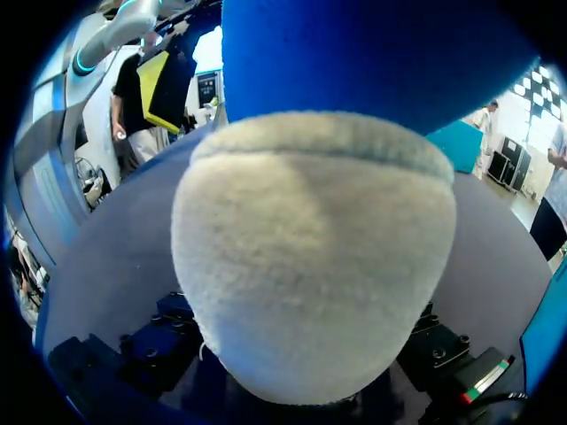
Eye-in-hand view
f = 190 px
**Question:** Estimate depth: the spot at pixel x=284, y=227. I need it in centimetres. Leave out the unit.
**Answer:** 4.0

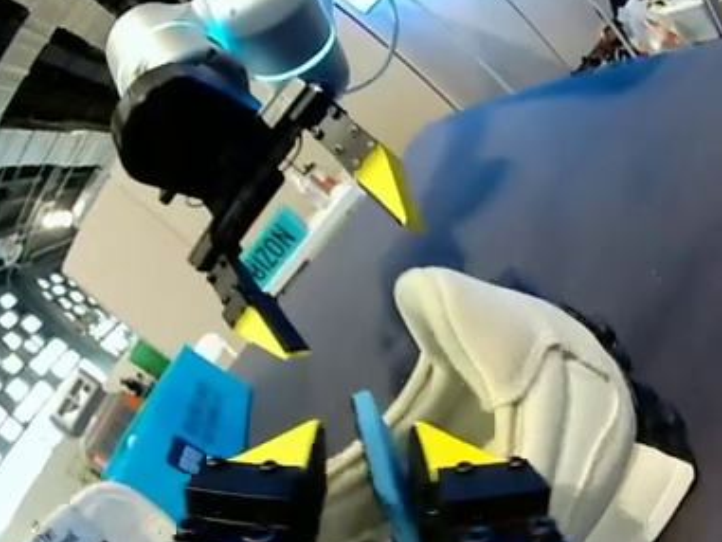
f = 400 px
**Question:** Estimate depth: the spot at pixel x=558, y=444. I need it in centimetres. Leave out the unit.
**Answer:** 8.5

